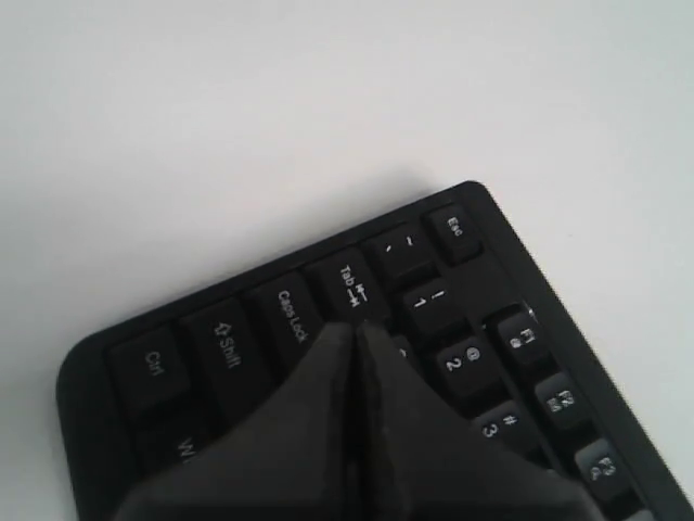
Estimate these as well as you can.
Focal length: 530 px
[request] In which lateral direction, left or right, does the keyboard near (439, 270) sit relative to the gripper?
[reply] right
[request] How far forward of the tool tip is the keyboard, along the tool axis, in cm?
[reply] 5
